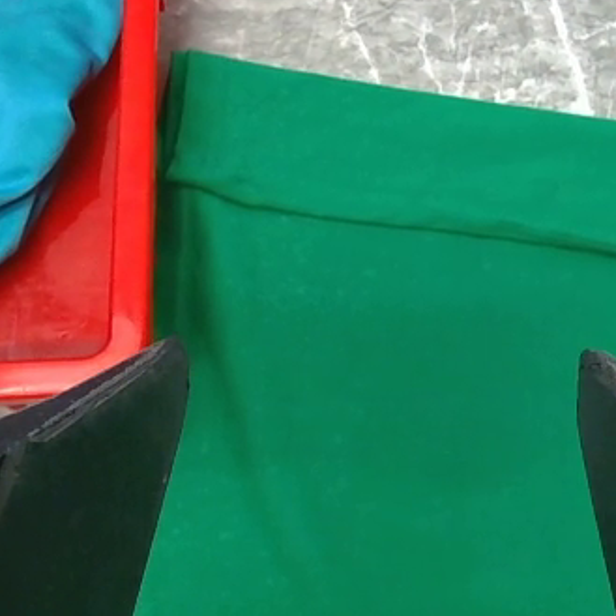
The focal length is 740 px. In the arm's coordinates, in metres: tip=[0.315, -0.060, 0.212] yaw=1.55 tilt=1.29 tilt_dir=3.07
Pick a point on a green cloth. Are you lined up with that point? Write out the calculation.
Green cloth: pixel (394, 266)
Spot straight below the gripper: (313, 482)
Error right in the picture ≈ 0.033 m
Error up in the picture ≈ 0.106 m
Picture right, in the arm's axes = (cos(yaw), sin(yaw)) = (cos(1.55), sin(1.55)) = (0.021, 1.000)
Picture up, in the arm's axes = (-sin(yaw), cos(yaw)) = (-1.000, 0.021)
Move = error right × picture right + error up × picture up = 0.033 × (0.021, 1.000) + 0.106 × (-1.000, 0.021) = (-0.105, 0.035) m
New position = tip + move = (0.315, -0.060) + (-0.105, 0.035) = (0.210, -0.025) m
Distance to move = √((-0.105)² + 0.035²) = 0.111 m
Lined up (within 0.02 m)? 0.111 ≥ 0.02, so no
